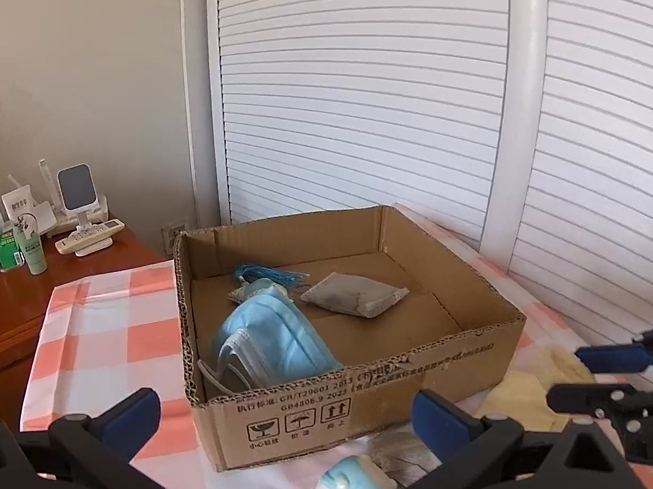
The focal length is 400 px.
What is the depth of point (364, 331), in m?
0.355
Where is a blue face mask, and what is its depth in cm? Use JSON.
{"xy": [275, 340], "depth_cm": 26.5}
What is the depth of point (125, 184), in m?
0.931
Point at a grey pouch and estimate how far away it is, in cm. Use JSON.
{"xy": [355, 298], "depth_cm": 37.1}
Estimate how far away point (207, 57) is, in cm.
87.8
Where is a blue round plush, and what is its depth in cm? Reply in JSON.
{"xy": [353, 485], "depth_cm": 20.6}
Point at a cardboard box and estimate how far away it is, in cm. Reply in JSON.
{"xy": [473, 356], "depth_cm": 26.7}
